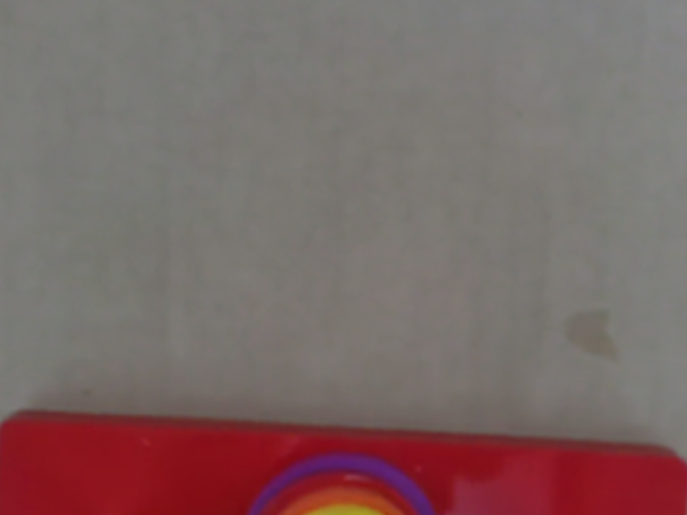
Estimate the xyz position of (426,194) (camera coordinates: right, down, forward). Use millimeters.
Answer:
(22, -17, 318)

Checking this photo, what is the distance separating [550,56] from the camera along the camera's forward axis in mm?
316

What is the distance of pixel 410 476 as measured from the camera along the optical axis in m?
0.279

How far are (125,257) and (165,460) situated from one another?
0.056 m

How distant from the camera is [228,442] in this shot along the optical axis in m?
0.295

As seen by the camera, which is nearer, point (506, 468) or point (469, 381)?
point (506, 468)

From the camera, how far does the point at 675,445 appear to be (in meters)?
0.323

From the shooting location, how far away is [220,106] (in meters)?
0.315

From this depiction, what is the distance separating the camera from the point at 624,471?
11.62 inches

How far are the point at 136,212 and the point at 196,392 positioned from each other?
5.1 centimetres

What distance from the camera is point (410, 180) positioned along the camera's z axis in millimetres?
317

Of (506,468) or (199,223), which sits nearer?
(506,468)

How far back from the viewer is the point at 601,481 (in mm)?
291

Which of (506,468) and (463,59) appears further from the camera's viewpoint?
(463,59)

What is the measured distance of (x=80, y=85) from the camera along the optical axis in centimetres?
31.4

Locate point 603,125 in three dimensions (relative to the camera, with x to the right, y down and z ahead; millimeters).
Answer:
(69, -35, 317)

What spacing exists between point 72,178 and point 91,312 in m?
0.036

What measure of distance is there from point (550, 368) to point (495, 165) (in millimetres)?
57

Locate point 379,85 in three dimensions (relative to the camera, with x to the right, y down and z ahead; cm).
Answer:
(0.9, -4.5, 31.6)

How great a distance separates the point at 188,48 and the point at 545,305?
11.7cm

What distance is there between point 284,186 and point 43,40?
73 mm
